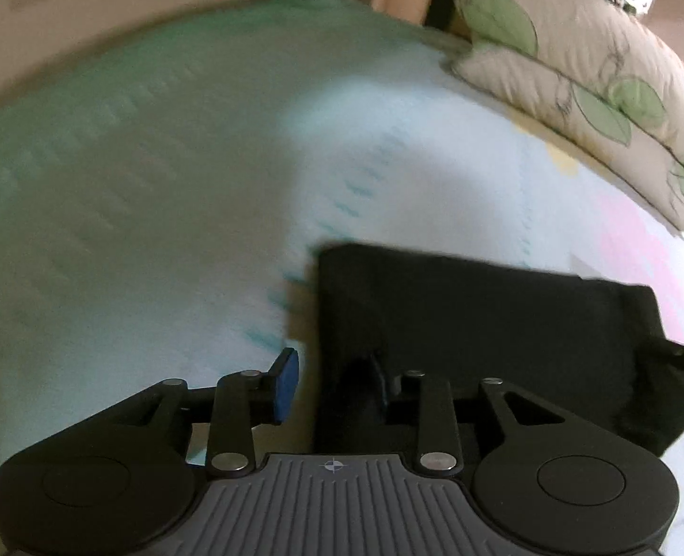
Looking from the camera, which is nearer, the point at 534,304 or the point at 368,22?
the point at 534,304

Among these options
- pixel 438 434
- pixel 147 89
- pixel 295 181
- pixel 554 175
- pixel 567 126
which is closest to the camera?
pixel 438 434

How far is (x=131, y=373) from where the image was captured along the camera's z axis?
151 millimetres

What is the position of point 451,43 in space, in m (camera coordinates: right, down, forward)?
(0.260, -0.543, 0.656)

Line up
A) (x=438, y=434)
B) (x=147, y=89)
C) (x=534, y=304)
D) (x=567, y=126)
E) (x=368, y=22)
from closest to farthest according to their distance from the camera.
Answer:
(x=438, y=434)
(x=534, y=304)
(x=147, y=89)
(x=567, y=126)
(x=368, y=22)

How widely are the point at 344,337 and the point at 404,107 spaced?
33.3 centimetres

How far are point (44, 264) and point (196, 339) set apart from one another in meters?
0.13

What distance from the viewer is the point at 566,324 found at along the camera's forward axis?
0.20 meters

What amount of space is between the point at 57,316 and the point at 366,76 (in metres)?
0.46

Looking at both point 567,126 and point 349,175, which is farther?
point 567,126

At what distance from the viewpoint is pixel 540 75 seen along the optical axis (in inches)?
17.24

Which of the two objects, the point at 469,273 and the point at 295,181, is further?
the point at 295,181

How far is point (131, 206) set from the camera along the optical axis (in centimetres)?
21.4

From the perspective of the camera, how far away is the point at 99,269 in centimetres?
18.0

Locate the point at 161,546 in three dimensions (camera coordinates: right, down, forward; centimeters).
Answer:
(-2.7, 4.1, 3.6)

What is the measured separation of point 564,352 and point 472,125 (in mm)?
330

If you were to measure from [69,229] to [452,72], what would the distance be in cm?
61.4

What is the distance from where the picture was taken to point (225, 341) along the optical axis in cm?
17.5

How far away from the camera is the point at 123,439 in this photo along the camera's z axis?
0.06 metres

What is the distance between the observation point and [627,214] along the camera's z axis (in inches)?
15.94

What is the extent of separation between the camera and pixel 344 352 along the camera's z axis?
0.17 metres

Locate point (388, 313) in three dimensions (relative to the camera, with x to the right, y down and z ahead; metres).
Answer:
(0.025, 0.019, 0.188)

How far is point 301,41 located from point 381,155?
334 millimetres
